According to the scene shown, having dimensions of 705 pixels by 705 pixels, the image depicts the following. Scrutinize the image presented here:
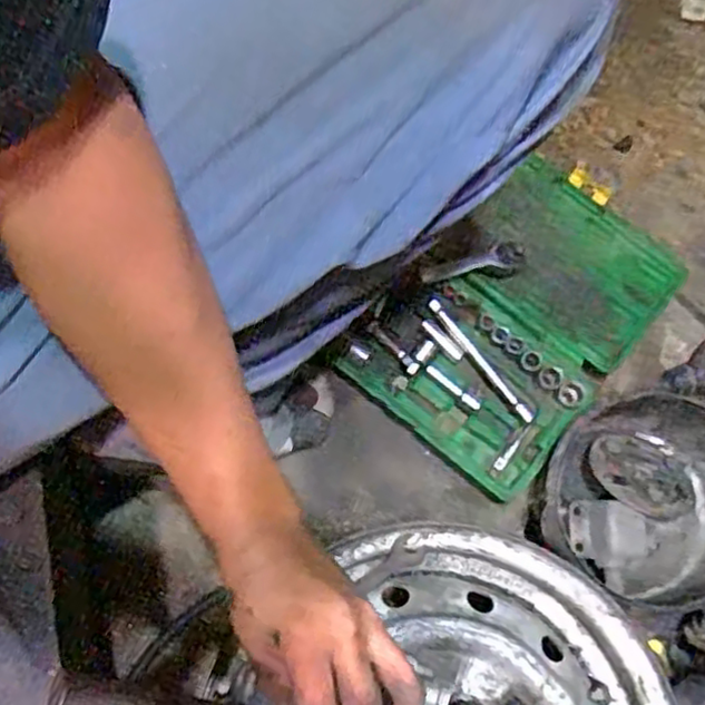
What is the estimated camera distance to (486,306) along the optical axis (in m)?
0.765

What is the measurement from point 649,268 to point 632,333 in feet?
0.242

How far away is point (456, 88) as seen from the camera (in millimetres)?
391

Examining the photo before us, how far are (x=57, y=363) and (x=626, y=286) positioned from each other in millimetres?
590

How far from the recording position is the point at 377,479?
2.366 feet

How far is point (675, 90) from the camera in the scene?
2.942 feet

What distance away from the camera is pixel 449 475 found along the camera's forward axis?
723 millimetres

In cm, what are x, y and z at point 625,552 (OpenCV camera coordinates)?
(24.3, 18.5, 67.9)

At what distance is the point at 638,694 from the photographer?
22.06 inches

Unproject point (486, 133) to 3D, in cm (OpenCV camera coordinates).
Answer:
(6.5, -10.6, 40.3)

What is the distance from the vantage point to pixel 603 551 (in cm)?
68.2

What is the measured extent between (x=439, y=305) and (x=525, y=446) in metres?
0.159

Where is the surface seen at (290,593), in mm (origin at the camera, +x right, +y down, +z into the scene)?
(-33, 126, 376)

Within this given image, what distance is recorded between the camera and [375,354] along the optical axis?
0.736m

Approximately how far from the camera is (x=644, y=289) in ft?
2.622

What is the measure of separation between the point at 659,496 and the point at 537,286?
0.233 metres

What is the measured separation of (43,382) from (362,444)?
0.374m
